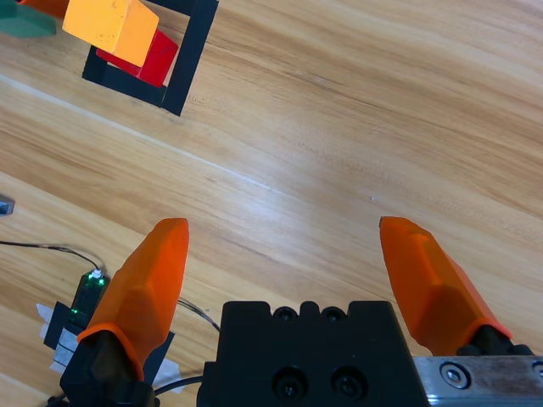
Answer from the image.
The estimated depth of pixel (454,26) from the camera is 25.8 cm.
The estimated distance from pixel (260,307) to pixel (454,26) is 28.2 cm.
The estimated depth of pixel (260,307) from the camera is 8.5 cm.
The real-world distance between pixel (45,339) and pixel (147,295) is approximately 35.3 cm.
In this image, the depth of pixel (377,36) is roughly 26.6 cm.
The real-world distance between pixel (141,156) and pixel (377,36) is approximately 23.0 cm.
Pixel (147,295) sits 10.0 cm from the camera.
The camera is separated from pixel (75,380) by 7.3 cm.
